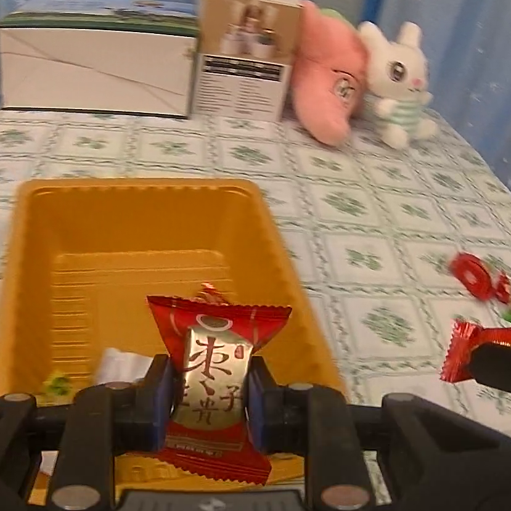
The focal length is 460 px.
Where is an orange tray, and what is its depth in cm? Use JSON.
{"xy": [94, 246], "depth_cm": 41.4}
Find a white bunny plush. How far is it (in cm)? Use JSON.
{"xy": [396, 66], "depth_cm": 59.1}
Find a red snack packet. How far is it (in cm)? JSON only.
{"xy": [468, 336], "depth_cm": 19.6}
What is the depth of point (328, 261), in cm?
45.8
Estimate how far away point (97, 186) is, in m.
0.387
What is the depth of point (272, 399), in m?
0.105
